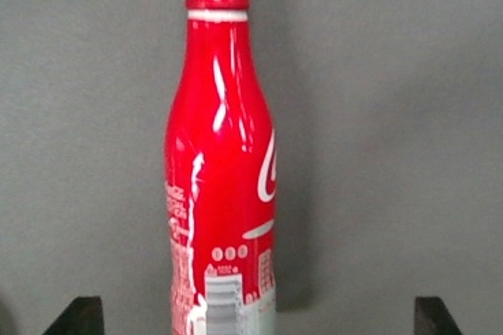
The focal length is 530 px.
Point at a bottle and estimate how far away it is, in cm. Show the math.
Pixel: (220, 160)
Opposite edges: (166, 172), (275, 172)
Span in the image = 275 − 166 = 109 px
Real span ≈ 4.8 cm
Depth = focal length × real span ÷ span in the image = 530 × 4.8 ÷ 109 = 23.3 cm
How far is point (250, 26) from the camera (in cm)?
26.0
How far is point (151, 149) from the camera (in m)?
0.275
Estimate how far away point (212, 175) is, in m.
0.221
